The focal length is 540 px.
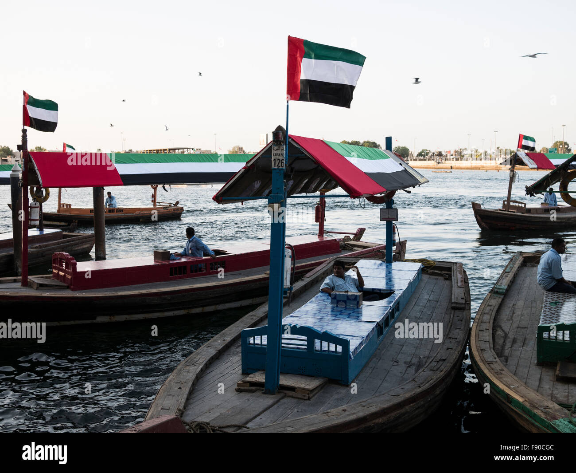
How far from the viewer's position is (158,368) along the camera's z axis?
39.6 ft

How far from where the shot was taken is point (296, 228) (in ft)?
139

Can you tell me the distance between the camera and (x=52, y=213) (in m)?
36.4

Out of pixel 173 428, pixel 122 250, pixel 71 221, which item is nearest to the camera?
pixel 173 428

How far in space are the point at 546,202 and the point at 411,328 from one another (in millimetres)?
29981

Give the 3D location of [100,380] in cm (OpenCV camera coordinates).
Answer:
(-397, 303, 1136)

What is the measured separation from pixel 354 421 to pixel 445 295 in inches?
285

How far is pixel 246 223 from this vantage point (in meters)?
45.6

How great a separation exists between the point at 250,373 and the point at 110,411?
355 centimetres

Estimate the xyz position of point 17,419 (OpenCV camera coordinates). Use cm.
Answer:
(-483, 326, 958)

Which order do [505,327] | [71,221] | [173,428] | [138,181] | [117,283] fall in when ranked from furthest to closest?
[71,221] > [138,181] > [117,283] > [505,327] > [173,428]

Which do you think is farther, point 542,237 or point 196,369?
point 542,237

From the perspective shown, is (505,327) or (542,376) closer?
(542,376)

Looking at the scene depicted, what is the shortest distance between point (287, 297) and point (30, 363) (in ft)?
19.8

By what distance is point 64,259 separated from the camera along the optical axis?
14531 mm

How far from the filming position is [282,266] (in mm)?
6828

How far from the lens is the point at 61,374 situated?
11641 millimetres

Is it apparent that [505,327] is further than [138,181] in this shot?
No

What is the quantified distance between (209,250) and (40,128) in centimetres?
581

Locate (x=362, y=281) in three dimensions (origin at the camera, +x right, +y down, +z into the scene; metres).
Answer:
(1.59, 0.96, 11.41)

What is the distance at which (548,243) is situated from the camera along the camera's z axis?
3158cm

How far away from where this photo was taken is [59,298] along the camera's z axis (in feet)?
44.0

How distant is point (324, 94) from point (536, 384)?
4.95m
